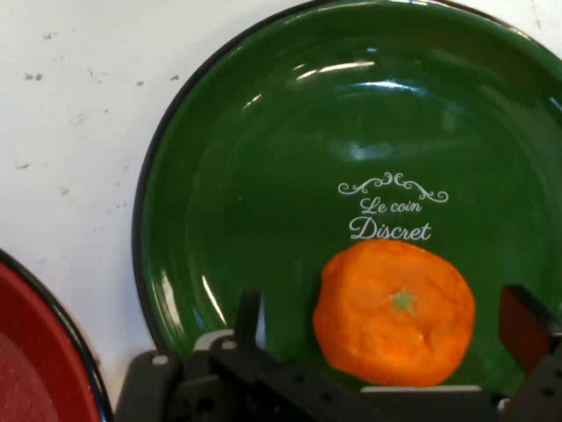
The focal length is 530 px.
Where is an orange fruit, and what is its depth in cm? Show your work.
Position in the image: (392, 320)
Endpoints: (318, 298), (472, 330)
Apparent size = √((472 − 318)² + (330 − 298)²) = 157 px
True size ≈ 6.2 cm
Distance from the camera = focal length × true size / apparent size = 530 × 6.2 / 157 = 20.9 cm
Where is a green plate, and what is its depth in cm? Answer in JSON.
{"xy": [342, 109], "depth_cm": 27.3}
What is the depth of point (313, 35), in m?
0.265
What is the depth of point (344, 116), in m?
0.272
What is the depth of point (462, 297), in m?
0.206
